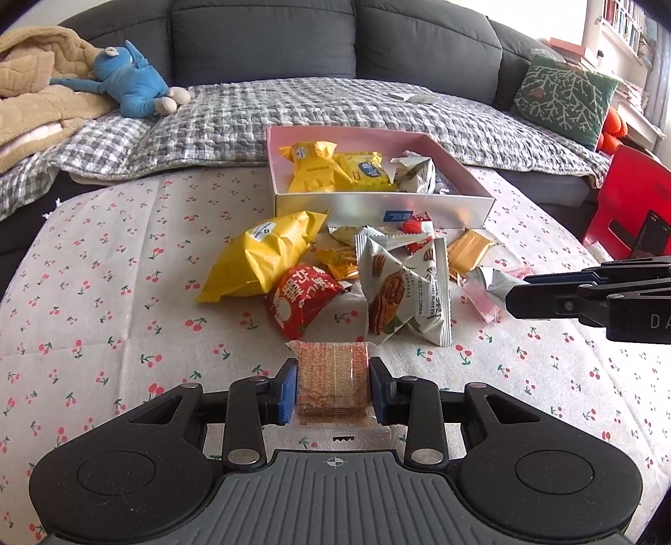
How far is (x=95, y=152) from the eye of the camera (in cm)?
35.7

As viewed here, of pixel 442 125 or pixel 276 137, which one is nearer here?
pixel 276 137

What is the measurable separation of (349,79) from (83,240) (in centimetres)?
79.9

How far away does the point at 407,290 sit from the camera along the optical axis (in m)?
0.191

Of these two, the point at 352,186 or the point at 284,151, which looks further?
the point at 284,151

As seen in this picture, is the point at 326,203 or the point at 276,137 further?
the point at 276,137

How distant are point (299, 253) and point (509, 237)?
269mm

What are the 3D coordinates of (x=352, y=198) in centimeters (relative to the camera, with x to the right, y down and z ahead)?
(1.6, -8.6, 28.5)

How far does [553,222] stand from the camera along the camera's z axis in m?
0.407

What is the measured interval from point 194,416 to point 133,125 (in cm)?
65.4

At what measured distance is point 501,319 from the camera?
24.5 cm

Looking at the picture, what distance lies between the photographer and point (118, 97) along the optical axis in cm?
49.4

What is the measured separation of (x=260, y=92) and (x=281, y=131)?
13.07 inches

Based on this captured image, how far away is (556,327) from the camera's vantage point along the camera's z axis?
0.798 ft

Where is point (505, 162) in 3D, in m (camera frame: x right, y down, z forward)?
(0.338, -0.255, 0.519)

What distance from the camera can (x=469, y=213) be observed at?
0.331 m

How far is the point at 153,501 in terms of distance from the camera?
0.042 meters

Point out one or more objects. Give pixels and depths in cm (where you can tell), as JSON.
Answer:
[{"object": "red pack", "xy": [300, 304], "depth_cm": 21.1}, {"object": "silver-blue snack pack", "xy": [489, 283], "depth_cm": 16.6}, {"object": "cherry-print cloth", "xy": [105, 294], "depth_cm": 23.1}, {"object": "orange clear-wrapped cracker pack", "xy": [334, 373]}, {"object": "blue plush toy", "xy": [134, 84], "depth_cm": 48.5}, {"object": "red chair", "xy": [629, 197]}]
